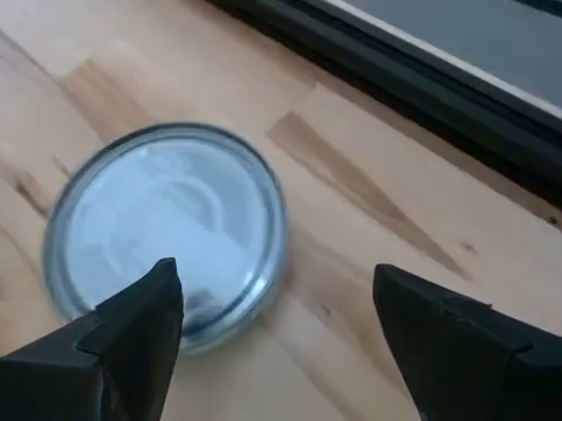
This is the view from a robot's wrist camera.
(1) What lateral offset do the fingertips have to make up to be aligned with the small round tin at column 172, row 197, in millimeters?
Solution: 37 millimeters to the left
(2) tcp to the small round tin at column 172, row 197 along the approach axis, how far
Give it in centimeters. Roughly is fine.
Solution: ~4 centimeters
